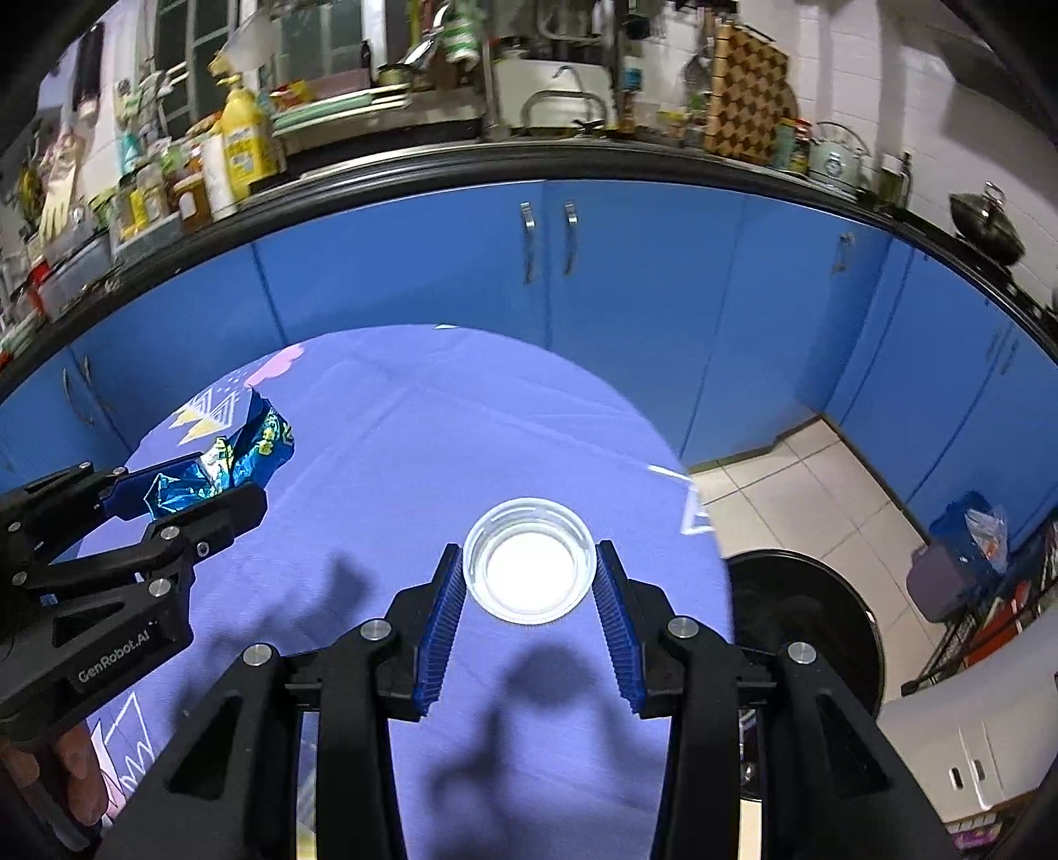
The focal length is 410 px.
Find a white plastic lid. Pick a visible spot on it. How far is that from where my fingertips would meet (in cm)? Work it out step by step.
Where the fingertips would meet: pixel (531, 561), depth ≈ 12.9 cm
White plastic lid: pixel (530, 550), depth ≈ 12.5 cm
Forward = object depth - fingertip depth = 12.5 - 12.9 = -0.4 cm
Right of the fingertips ≈ 0.0 cm
Down from the fingertips ≈ -0.5 cm
Straight-line distance = √(forward² + right² + down²) = √((-0.4)² + 0.0² + (-0.5)²) = 0.6 cm
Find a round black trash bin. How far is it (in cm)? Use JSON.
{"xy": [787, 595], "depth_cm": 32.2}
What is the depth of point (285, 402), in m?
0.35
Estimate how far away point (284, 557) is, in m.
0.23
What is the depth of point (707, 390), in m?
0.84
